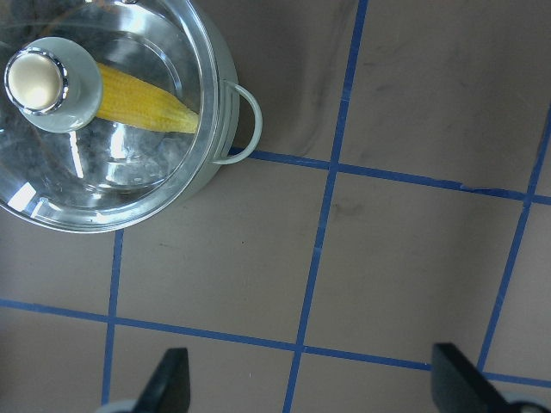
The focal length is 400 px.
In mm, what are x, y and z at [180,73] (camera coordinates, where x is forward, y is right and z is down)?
(385, -97, -126)

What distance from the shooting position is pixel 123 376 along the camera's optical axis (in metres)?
0.529

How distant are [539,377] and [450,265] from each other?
7.97 inches

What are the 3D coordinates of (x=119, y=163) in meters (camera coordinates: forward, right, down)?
(0.391, -0.159, -0.039)

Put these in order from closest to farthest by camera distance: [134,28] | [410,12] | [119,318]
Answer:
[134,28], [410,12], [119,318]

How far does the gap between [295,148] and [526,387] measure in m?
0.440

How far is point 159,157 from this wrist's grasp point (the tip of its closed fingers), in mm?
286

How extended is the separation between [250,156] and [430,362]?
13.92 inches

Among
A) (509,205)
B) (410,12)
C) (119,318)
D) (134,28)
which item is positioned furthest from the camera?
(119,318)

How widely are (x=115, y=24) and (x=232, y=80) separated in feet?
0.413

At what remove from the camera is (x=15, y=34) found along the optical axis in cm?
36.1

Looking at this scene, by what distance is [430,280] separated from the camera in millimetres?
496

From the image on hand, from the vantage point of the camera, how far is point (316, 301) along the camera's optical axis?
50.4 centimetres

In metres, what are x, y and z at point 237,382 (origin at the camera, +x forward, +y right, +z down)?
(0.528, -0.058, 0.238)

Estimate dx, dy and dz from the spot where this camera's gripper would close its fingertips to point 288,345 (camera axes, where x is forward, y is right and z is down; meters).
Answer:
(0.356, 0.000, 0.124)

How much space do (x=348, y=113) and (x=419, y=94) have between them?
0.083 metres

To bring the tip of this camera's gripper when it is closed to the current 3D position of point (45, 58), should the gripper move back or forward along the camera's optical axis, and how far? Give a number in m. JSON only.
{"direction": "forward", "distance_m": 0.101}

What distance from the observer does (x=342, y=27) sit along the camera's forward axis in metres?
0.441

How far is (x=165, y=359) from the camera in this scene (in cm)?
13.4

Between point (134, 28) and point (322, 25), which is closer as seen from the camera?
point (134, 28)

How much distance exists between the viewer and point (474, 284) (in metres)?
0.496

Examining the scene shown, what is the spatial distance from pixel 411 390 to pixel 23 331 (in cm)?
51.6

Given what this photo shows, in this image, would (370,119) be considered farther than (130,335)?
No

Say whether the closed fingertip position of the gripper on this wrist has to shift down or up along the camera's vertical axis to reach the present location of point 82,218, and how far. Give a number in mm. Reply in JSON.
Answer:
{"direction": "up", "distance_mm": 47}

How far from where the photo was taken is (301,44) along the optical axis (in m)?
0.445

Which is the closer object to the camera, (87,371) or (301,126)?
(301,126)

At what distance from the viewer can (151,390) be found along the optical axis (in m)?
0.115
